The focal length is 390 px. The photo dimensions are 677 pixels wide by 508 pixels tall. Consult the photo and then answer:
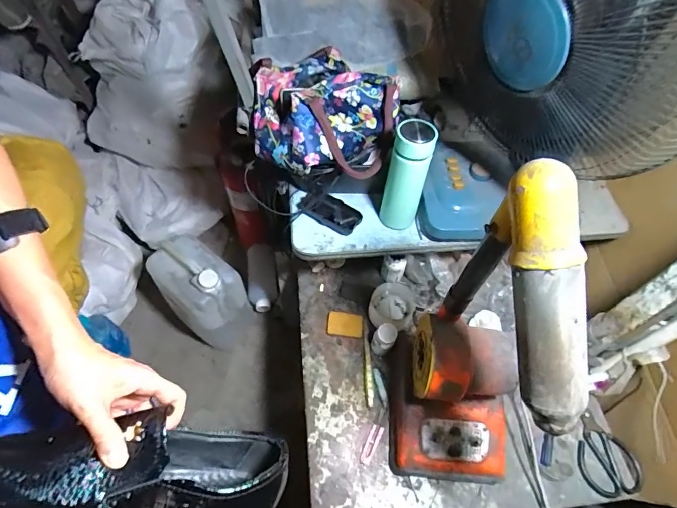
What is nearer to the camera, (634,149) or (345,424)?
(634,149)

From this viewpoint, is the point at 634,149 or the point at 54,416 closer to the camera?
the point at 54,416

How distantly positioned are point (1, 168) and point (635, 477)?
98.1 cm

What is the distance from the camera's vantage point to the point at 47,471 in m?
0.303

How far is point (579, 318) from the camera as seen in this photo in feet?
1.152

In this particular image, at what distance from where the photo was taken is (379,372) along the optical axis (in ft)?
2.518

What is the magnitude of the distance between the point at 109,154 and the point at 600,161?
4.482ft

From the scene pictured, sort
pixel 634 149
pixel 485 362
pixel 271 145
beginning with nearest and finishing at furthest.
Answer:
pixel 634 149 → pixel 485 362 → pixel 271 145

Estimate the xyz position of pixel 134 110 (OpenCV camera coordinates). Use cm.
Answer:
(-59.2, -41.6, 117.2)

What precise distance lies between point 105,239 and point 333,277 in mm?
725

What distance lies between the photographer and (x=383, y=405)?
73.0 centimetres

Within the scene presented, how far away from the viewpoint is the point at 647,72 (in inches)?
14.80

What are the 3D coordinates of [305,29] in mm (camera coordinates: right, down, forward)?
(-61, -414, 735)

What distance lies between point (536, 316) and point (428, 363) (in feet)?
0.801

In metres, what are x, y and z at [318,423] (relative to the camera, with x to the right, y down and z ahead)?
(-0.037, 0.311, 0.718)

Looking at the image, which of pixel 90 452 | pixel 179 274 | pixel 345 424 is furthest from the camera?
pixel 179 274

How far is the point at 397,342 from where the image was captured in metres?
0.775

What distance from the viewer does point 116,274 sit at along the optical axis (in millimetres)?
1113

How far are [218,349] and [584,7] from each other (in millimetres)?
1121

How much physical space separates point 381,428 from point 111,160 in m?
1.190

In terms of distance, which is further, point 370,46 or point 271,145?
point 370,46

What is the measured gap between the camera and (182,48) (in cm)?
110.1

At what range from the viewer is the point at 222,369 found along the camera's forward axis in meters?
1.150
